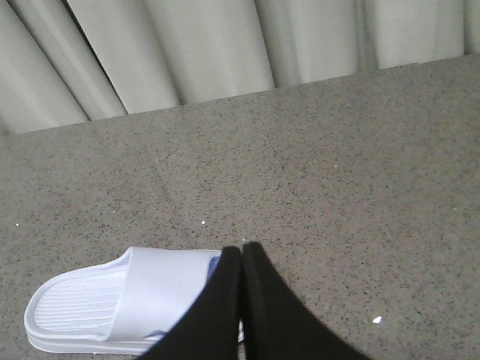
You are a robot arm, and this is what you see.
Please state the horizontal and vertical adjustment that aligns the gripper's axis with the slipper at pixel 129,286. 9.8 centimeters left, 13.8 centimeters down
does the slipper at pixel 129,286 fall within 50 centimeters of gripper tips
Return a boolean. true
